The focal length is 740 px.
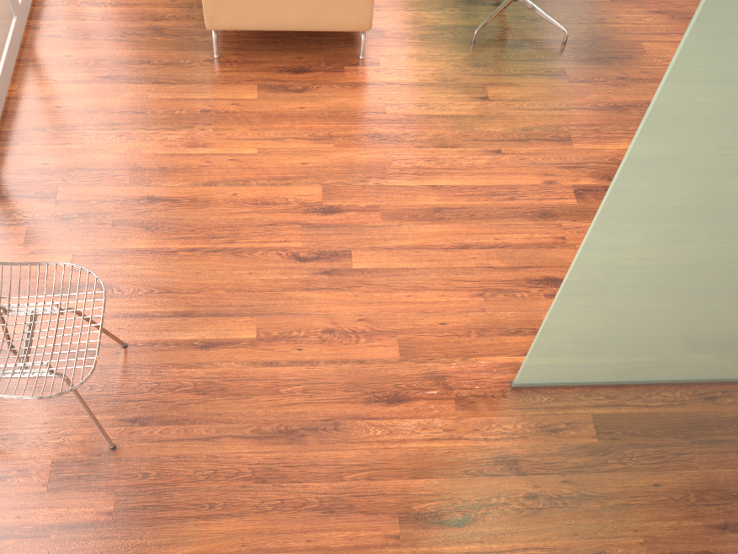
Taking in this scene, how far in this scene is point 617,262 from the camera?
237 centimetres

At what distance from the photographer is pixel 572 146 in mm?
3885

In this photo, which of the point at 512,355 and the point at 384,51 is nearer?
the point at 512,355

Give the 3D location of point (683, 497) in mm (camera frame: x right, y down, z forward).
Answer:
(1173, 819, 2741)

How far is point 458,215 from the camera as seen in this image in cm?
353

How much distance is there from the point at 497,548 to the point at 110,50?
10.5 ft

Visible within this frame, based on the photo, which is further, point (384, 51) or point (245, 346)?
point (384, 51)

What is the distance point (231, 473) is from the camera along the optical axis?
265 centimetres

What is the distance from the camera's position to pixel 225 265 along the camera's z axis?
3239mm

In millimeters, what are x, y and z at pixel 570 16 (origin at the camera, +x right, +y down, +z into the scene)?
(1169, -1504, 4572)

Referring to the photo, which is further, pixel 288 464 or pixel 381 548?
pixel 288 464

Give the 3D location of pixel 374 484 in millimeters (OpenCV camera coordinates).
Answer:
(22, 760, 2667)

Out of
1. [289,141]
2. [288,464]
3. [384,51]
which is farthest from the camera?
[384,51]

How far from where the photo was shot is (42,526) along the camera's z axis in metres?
2.47

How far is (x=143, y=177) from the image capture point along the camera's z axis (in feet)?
11.6

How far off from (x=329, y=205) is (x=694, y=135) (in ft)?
6.02

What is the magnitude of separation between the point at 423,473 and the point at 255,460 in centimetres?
63

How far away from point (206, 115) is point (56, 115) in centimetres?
73

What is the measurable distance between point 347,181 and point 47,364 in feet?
5.64

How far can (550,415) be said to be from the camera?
2.91 meters

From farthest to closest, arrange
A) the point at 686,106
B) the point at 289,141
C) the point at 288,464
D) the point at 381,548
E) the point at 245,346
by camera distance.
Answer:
the point at 289,141
the point at 245,346
the point at 288,464
the point at 381,548
the point at 686,106

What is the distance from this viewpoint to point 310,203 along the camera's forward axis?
3504 millimetres

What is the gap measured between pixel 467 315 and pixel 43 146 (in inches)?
85.3
